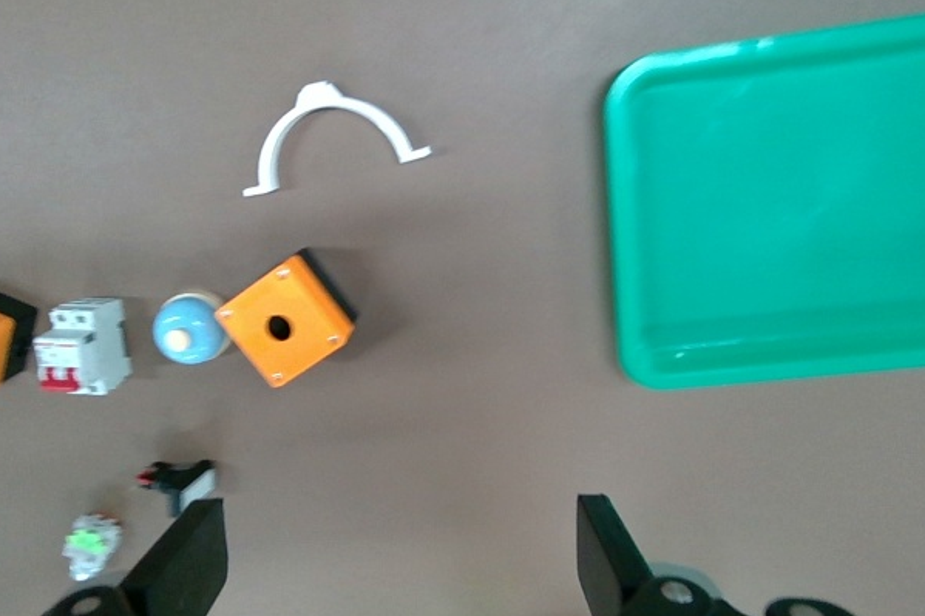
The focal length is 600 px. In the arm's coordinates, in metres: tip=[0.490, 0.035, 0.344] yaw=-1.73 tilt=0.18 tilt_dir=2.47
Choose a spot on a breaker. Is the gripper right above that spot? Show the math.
Breaker: at (82, 357)
Where the gripper would land: (461, 246)
Gap right in the image ≈ -0.306 m
Gap up in the image ≈ -0.081 m
Image right, in the arm's axes = (cos(yaw), sin(yaw)) = (cos(-1.73), sin(-1.73)) = (-0.159, -0.987)
Image up, in the arm's axes = (-sin(yaw), cos(yaw)) = (0.987, -0.159)
Move = gap right * image right + gap up * image up = -0.306 * (-0.159, -0.987) + (-0.081) * (0.987, -0.159) = (-0.031, 0.315) m
Goal = tip + move = (0.490, 0.035) + (-0.031, 0.315) = (0.459, 0.350) m
Length of the move = sqrt((-0.031)^2 + 0.315^2) = 0.317 m
Lined up (within 0.02 m)? 0.317 >= 0.02, so no
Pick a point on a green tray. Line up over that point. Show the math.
Green tray: at (771, 156)
Where the gripper would land: (461, 246)
Gap right in the image ≈ 0.241 m
Gap up in the image ≈ 0.073 m
Image right, in the arm's axes = (cos(yaw), sin(yaw)) = (cos(-1.73), sin(-1.73)) = (-0.159, -0.987)
Image up, in the arm's axes = (-sin(yaw), cos(yaw)) = (0.987, -0.159)
Move = gap right * image right + gap up * image up = 0.241 * (-0.159, -0.987) + 0.073 * (0.987, -0.159) = (0.034, -0.249) m
Goal = tip + move = (0.490, 0.035) + (0.034, -0.249) = (0.524, -0.214) m
Length of the move = sqrt(0.034^2 + (-0.249)^2) = 0.251 m
Lined up already (within 0.02 m)? 0.251 >= 0.02, so no
